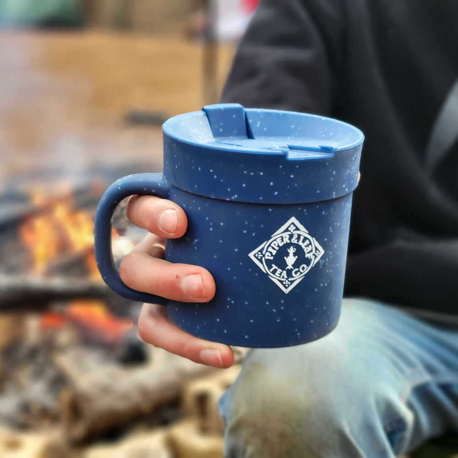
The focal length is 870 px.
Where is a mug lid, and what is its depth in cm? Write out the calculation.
Location: (261, 154)
Endpoints: (164, 149), (359, 161)
Size in the image = sqrt((359 - 164)**2 + (161 - 149)**2) = 195 px
Actual size ~ 8.8 cm
Distance = focal length * actual size / size in the image = 870 * 8.8 / 195 = 39.3 cm
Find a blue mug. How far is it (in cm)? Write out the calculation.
Location: (252, 220)
Endpoints: (248, 109), (255, 345)
Size in the image = sqrt((255 - 248)**2 + (345 - 109)**2) = 236 px
Actual size ~ 10.8 cm
Distance = focal length * actual size / size in the image = 870 * 10.8 / 236 = 39.8 cm
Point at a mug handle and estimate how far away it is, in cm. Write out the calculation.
Location: (106, 224)
Endpoints: (115, 291), (130, 175)
Size in the image = sqrt((130 - 115)**2 + (291 - 175)**2) = 117 px
Actual size ~ 5.6 cm
Distance = focal length * actual size / size in the image = 870 * 5.6 / 117 = 41.6 cm
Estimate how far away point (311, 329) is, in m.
0.409
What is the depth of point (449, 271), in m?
0.584
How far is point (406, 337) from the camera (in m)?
0.567
